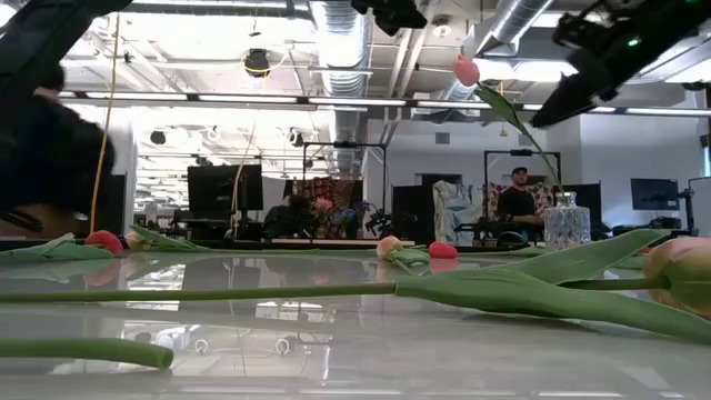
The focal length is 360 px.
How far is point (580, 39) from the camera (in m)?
0.441
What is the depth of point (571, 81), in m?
0.422
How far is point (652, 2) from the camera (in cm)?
40.3
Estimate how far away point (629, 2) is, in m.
0.430
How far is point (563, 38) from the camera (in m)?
0.451
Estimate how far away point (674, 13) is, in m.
0.387
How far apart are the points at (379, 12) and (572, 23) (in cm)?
24.4
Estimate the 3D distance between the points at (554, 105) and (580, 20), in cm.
9.7
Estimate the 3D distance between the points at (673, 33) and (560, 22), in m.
0.114
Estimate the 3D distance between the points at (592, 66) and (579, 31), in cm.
7.2
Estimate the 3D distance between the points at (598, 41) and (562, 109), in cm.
8.3
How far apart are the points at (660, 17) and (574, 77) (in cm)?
9.9
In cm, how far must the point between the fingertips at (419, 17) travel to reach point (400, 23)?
4.0
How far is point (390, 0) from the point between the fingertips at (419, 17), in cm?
4.2
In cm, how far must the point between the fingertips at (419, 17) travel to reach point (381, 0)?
5.1
